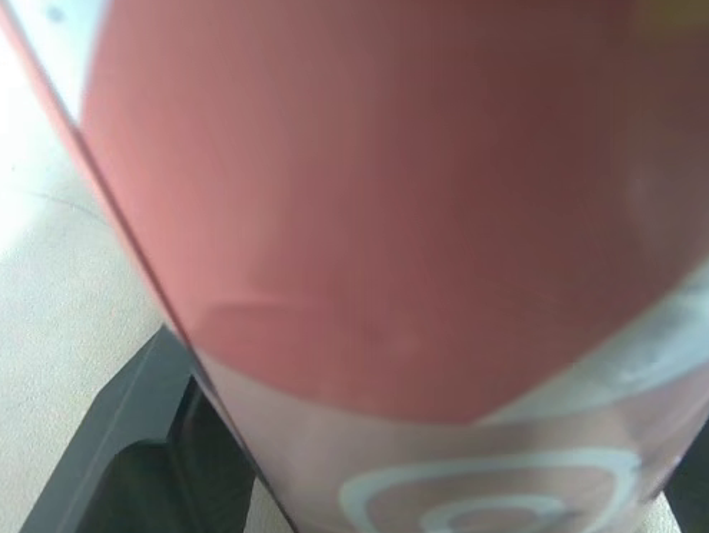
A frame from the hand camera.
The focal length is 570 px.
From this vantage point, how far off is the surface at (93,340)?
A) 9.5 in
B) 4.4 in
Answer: B)
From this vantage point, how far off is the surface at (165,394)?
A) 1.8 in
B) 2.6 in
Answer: B)
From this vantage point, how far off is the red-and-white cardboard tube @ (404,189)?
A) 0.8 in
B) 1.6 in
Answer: B)
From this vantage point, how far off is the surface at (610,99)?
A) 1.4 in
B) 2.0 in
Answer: A)
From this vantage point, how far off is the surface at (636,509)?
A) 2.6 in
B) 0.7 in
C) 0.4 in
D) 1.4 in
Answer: A)
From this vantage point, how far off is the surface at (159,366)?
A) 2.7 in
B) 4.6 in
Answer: A)
